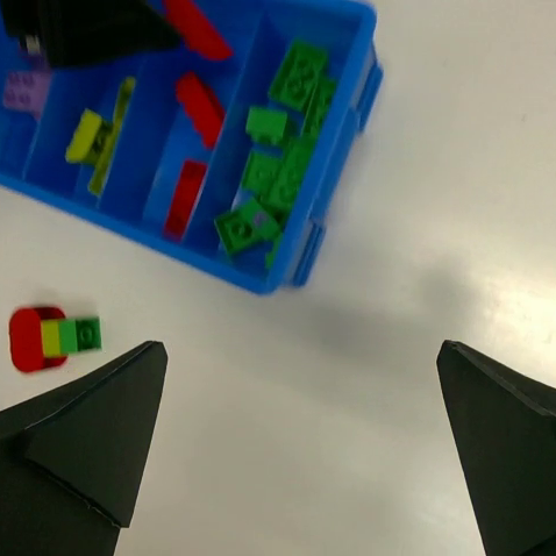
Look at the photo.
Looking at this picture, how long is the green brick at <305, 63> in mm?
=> around 51 millimeters
